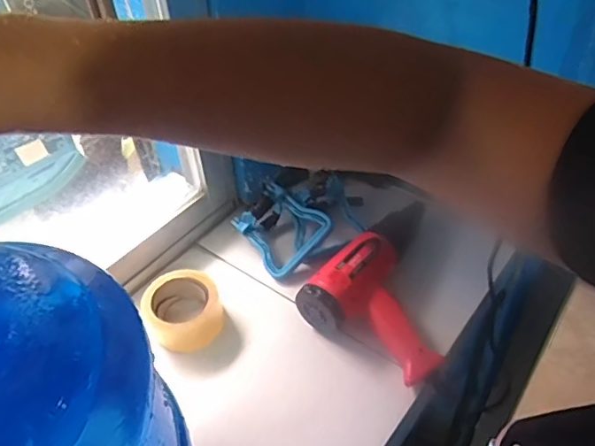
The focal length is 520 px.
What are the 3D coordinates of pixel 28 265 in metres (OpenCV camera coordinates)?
(-0.163, 0.026, 0.308)

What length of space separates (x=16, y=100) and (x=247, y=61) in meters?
0.108

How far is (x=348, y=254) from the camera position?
715 mm

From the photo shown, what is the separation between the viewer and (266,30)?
255 millimetres

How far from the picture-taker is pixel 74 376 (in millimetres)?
262

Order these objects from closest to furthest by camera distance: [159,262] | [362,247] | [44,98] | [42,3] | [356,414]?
[44,98], [356,414], [362,247], [159,262], [42,3]

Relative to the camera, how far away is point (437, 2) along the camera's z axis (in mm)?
720

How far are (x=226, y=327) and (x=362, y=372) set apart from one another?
194 millimetres

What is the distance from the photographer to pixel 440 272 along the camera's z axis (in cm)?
74.3

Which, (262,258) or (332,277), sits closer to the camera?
(332,277)

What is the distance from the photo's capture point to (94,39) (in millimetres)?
205

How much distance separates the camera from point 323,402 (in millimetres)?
654

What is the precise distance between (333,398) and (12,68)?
1.847 feet

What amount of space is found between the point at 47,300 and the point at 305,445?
0.431 metres

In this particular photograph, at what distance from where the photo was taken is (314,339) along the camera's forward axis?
27.58 inches

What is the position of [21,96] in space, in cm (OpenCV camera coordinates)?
(-10.8, -5.0, 19.9)

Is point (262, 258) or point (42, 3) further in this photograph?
point (42, 3)

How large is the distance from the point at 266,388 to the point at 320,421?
7.8 centimetres

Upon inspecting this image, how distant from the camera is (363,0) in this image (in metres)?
0.760

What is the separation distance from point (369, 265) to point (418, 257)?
0.265 ft

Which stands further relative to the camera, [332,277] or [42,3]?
[42,3]

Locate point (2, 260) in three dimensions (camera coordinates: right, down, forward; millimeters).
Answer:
(-177, 23, 304)

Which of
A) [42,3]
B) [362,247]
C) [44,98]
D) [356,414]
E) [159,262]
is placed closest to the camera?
[44,98]
